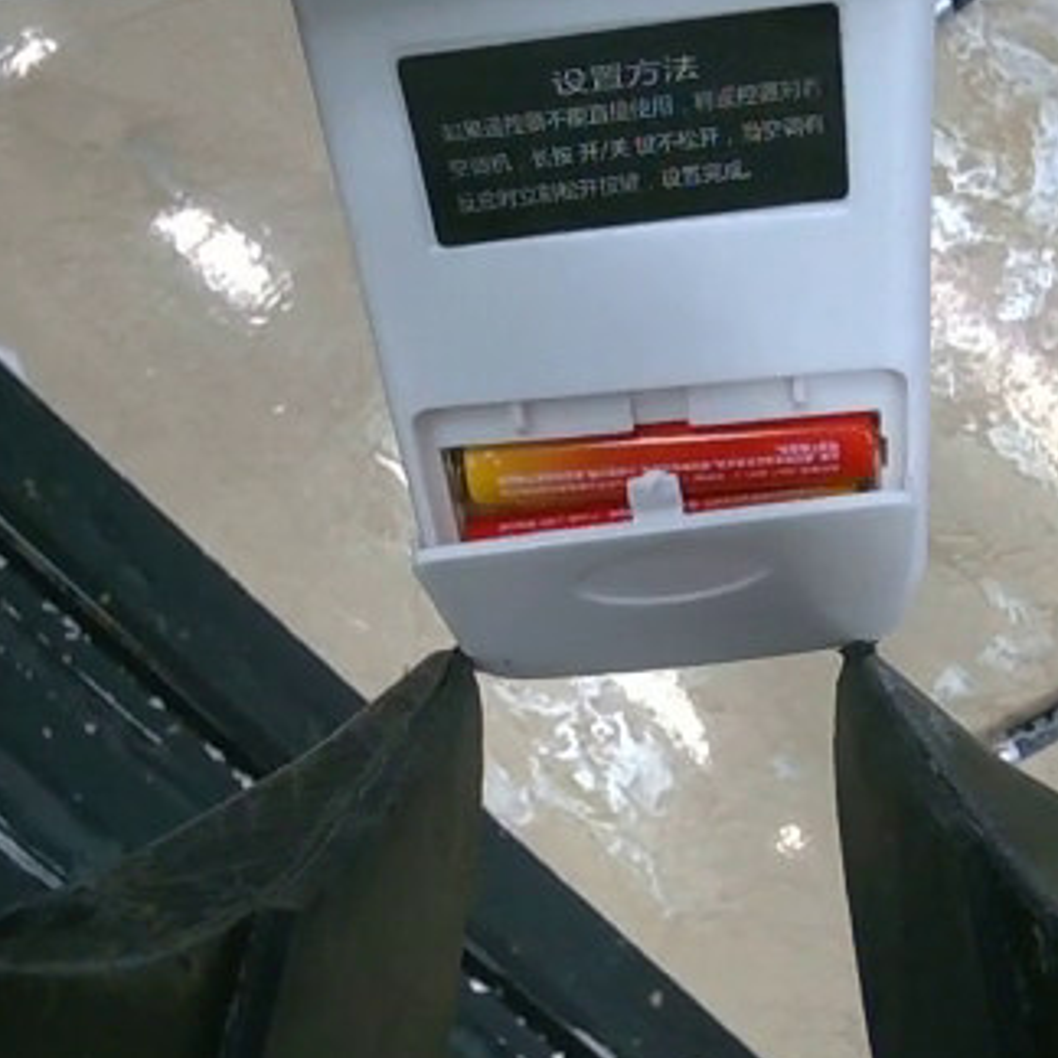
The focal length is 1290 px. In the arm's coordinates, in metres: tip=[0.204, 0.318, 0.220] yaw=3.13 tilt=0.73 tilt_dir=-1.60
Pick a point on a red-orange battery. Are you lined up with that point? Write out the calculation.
Red-orange battery: at (814, 452)
Where the gripper would land if lowered vertically: (657, 677)
Gap right in the picture ~ 0.015 m
Gap up in the picture ~ 0.028 m
Picture right, in the arm's axes = (cos(yaw), sin(yaw)) = (cos(3.13), sin(3.13)) = (-1.000, 0.012)
Picture up, in the arm's axes = (-sin(yaw), cos(yaw)) = (-0.012, -1.000)
Move = gap right * picture right + gap up * picture up = 0.015 * (-1.000, 0.012) + 0.028 * (-0.012, -1.000) = (-0.015, -0.028) m
Target = tip + move = (0.204, 0.318) + (-0.015, -0.028) = (0.189, 0.290) m
Distance to move = sqrt((-0.015)**2 + (-0.028)**2) = 0.032 m
Lined up (within 0.02 m)? 0.032 >= 0.02, so no
